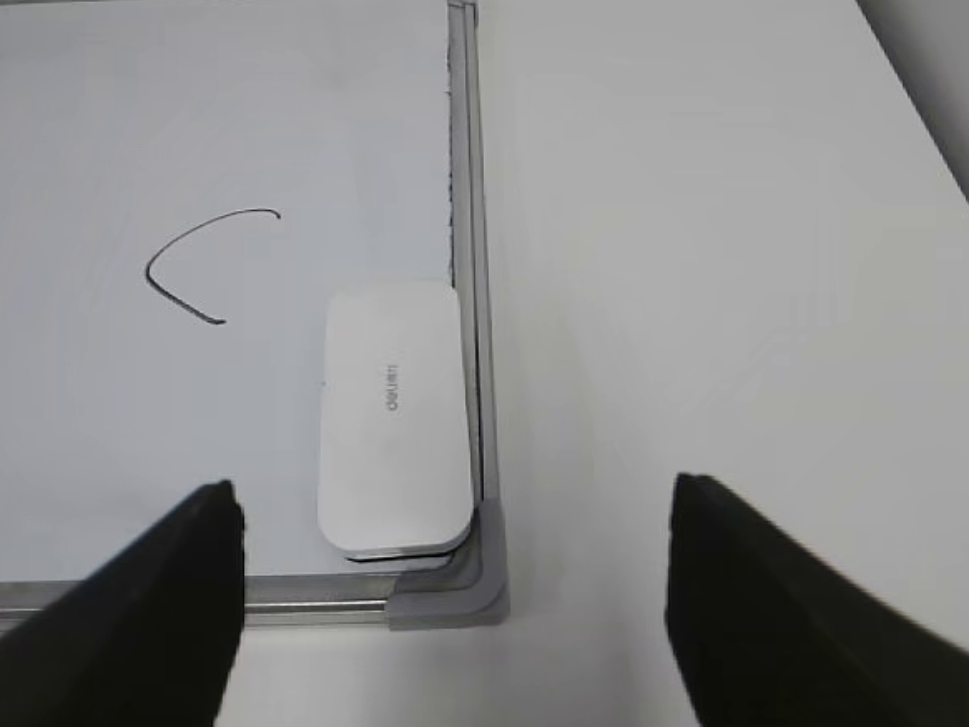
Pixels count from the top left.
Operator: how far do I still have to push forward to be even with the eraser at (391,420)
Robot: 20.2 centimeters.
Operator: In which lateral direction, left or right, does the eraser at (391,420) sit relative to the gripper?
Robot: Left.
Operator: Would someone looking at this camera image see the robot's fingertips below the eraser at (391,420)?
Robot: Yes.
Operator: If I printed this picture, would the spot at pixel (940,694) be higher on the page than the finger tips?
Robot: No.
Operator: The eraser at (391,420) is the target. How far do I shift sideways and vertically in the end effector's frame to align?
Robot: Left 2.2 centimeters / down 9.1 centimeters.
